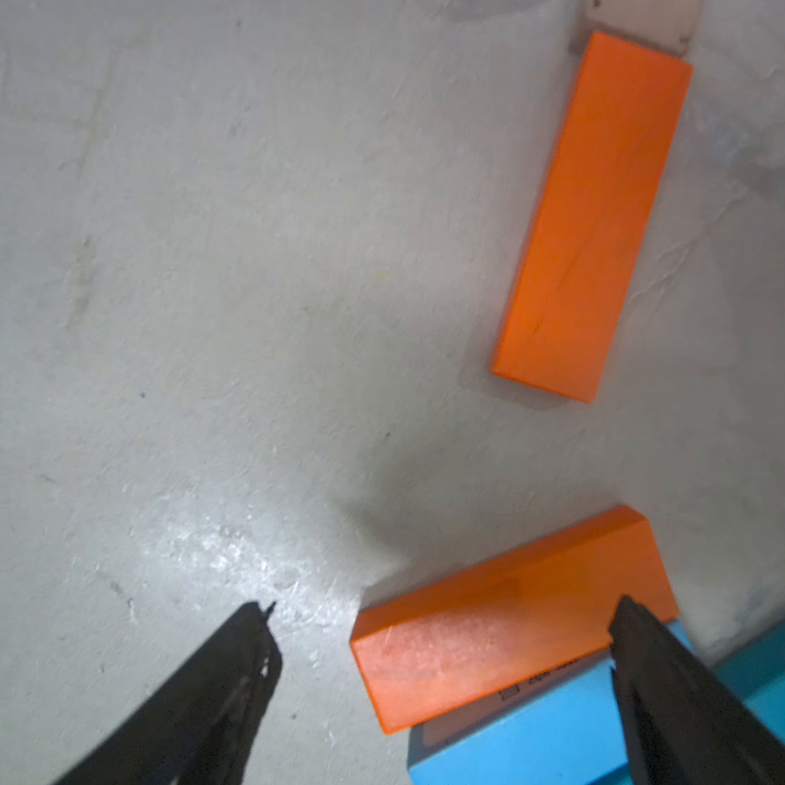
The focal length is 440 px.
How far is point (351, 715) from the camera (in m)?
0.138
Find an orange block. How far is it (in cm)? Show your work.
Location: (511, 617)
Opposite edges: (363, 678), (660, 558)
Size in the image = √((660 - 363)² + (678 - 558)²) = 320 px
Physical size ≈ 8.9 cm
Depth = focal length × physical size / size in the image = 440 × 8.9 / 320 = 12.2 cm
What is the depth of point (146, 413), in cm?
13.2
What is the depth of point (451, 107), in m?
0.129
